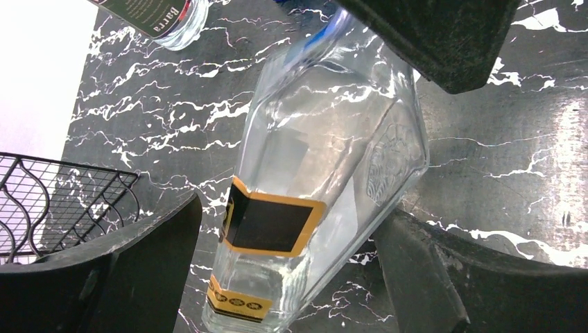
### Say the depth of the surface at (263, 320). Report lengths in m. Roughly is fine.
0.13 meters

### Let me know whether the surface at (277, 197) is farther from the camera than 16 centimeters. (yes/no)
no

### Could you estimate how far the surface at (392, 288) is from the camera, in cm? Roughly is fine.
12 centimeters

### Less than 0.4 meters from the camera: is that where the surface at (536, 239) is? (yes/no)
yes

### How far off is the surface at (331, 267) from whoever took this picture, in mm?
123 millimeters

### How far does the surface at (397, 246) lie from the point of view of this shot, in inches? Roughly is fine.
4 inches

